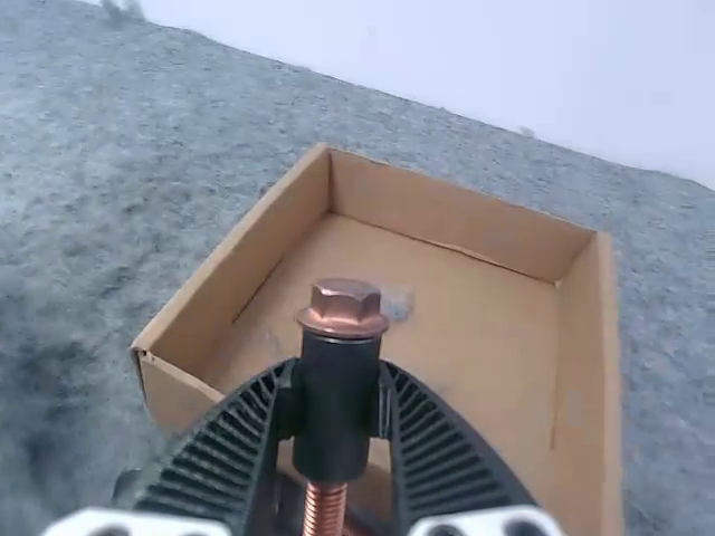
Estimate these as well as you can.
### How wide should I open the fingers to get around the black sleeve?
About 18 millimetres.

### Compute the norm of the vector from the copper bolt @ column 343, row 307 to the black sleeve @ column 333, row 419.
About 25 millimetres.

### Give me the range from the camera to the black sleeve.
About 113 millimetres.

